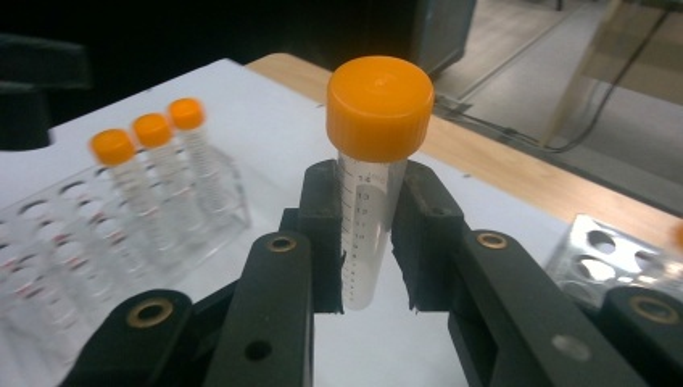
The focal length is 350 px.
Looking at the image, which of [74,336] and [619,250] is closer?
[619,250]

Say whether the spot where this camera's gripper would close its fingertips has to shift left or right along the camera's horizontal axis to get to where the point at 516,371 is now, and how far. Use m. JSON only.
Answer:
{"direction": "right", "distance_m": 0.017}

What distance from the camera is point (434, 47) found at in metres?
1.59

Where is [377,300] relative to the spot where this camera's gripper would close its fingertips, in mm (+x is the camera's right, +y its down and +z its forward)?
(18, 72, 144)

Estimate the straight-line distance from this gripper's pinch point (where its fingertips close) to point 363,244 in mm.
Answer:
18

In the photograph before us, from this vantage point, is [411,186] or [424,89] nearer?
[424,89]

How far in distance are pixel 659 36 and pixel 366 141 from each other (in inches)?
55.57

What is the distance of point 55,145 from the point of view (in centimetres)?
37.8

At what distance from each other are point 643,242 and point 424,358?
148 mm

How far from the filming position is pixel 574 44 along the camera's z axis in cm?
227.5

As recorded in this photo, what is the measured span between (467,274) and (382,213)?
0.081 feet

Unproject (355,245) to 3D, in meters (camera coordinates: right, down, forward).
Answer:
(0.004, 0.014, 0.097)

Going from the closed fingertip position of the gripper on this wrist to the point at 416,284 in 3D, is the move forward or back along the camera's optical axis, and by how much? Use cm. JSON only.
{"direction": "back", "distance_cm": 3.1}

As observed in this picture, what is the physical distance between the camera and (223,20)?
1129 millimetres

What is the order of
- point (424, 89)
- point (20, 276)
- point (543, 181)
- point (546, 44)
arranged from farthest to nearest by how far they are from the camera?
point (546, 44) > point (543, 181) > point (20, 276) > point (424, 89)

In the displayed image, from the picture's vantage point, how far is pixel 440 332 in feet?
0.79

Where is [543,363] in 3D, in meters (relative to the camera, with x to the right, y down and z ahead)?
(0.027, 0.022, 0.046)

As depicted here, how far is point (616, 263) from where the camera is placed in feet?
0.64

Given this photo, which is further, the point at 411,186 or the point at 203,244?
the point at 203,244

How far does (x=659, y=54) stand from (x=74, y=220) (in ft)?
4.78

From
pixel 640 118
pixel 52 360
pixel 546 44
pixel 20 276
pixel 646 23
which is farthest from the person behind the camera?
pixel 546 44

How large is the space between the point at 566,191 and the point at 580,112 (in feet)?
5.02

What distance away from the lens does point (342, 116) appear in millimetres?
63

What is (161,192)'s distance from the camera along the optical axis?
0.23 meters

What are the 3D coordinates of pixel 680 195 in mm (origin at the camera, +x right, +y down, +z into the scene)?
(1266, 10, 1299)

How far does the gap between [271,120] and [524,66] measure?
6.863 feet

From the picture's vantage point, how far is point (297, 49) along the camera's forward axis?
1524 millimetres
